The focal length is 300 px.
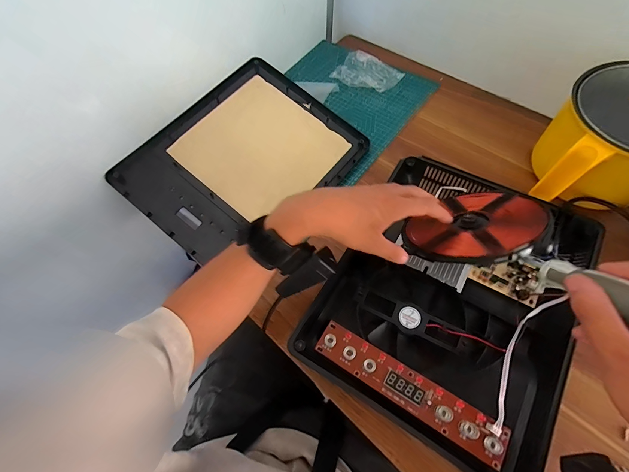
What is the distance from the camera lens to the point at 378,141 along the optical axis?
0.545 metres

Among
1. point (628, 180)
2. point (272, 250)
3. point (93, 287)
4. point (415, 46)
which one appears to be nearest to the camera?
point (272, 250)

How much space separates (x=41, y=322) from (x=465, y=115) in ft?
2.891

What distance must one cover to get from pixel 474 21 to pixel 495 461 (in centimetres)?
74.5

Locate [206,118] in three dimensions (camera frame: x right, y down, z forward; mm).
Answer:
(-190, -206, 521)

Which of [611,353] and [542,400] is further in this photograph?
[542,400]

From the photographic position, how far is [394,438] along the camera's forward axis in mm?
335

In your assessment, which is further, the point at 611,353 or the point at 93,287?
the point at 93,287

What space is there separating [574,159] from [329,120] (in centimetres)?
36.3

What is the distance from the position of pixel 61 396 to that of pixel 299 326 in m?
0.411

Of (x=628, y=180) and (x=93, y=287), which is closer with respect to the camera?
(x=628, y=180)

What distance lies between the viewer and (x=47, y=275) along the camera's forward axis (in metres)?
0.516

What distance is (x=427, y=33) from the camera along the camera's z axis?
2.121 feet

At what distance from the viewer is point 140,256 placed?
641mm

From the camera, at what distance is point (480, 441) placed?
0.967 feet

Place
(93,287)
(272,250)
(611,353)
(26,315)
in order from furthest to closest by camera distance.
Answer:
(93,287) > (26,315) > (272,250) > (611,353)

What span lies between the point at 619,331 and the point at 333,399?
28.4 cm

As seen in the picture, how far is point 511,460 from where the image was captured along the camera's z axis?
0.302m

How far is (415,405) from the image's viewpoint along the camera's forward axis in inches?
12.35

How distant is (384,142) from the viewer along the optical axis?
54.6 centimetres

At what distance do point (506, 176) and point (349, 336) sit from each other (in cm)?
36.8

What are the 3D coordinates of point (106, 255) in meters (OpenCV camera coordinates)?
(-0.406, 0.038, 0.578)

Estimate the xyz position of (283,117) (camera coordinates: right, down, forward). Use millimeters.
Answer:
(-55, -214, 536)
